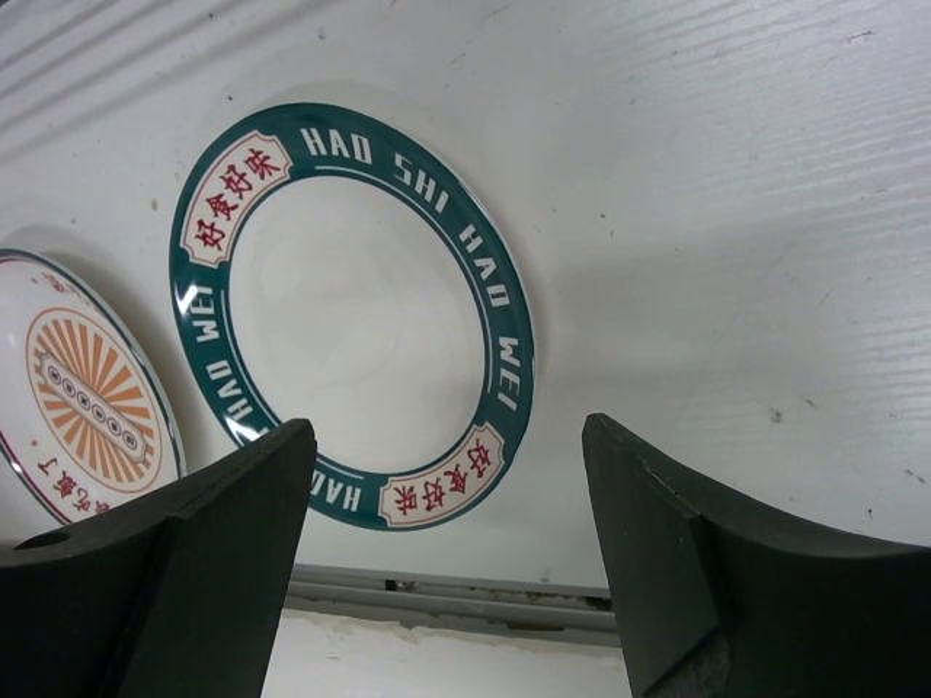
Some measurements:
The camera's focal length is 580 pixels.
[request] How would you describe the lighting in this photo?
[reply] The lighting is soft and somewhat dim, with a faint sheen on the pale surface.
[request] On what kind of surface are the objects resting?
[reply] A worn, whitish flat surface
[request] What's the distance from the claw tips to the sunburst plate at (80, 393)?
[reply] 0.314 metres
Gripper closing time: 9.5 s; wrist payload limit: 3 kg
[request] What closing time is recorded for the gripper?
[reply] 9.5 s
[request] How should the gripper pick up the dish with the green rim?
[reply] It should grasp the rim gently and keep the dish level while lifting it.
